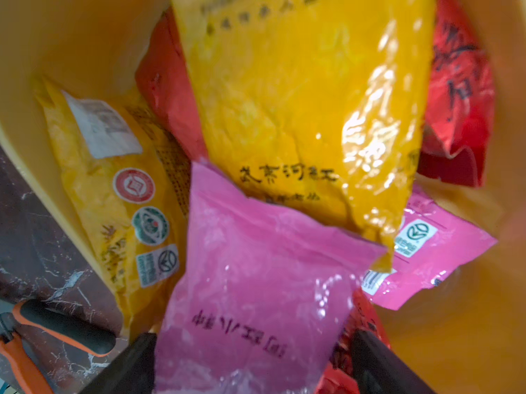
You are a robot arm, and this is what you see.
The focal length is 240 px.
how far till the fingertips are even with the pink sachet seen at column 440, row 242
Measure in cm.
1.7
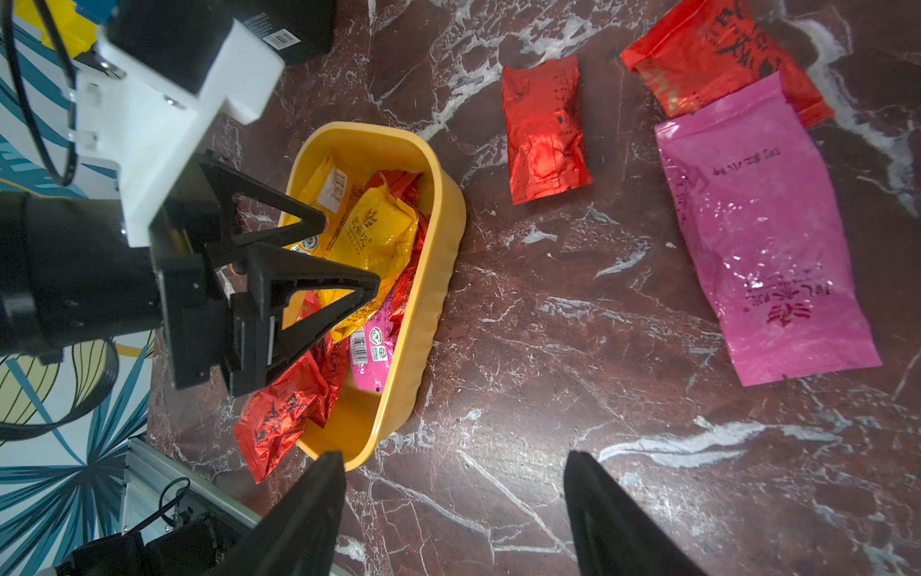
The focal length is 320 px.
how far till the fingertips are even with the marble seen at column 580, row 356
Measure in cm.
12.0
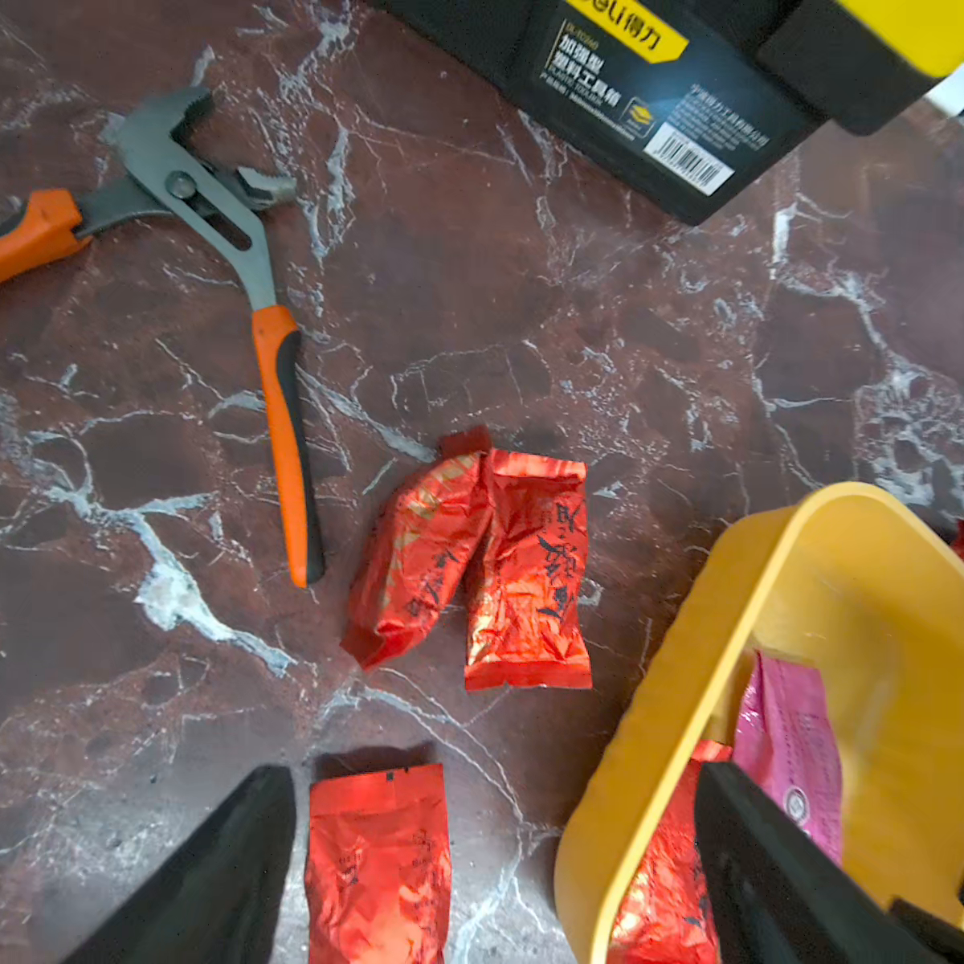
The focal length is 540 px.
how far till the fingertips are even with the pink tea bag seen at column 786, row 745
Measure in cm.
11.0
